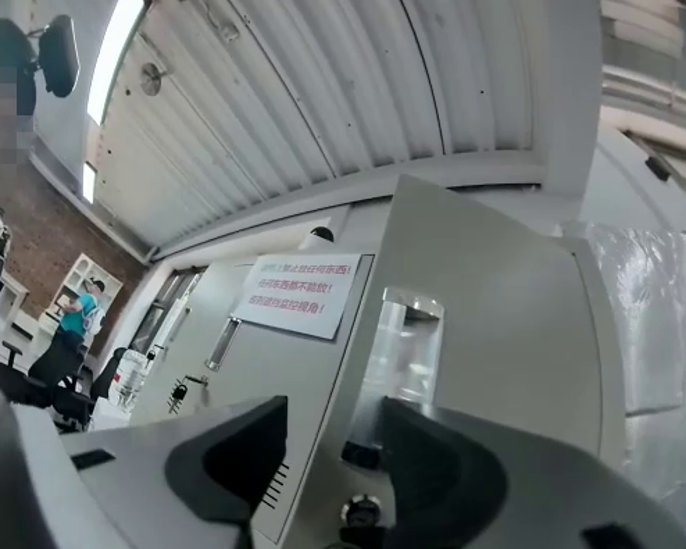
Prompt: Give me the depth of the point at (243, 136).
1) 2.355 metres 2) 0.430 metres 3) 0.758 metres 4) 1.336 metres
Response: 4)

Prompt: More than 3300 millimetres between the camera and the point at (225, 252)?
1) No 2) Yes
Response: 1)

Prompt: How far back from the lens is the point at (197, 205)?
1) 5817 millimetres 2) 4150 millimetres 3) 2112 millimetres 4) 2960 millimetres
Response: 3)

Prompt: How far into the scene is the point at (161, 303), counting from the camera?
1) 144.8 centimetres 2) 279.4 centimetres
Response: 2)

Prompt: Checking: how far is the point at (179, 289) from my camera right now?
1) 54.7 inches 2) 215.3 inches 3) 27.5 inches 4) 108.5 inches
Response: 4)

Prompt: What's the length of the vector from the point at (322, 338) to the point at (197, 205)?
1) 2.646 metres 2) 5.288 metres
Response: 1)

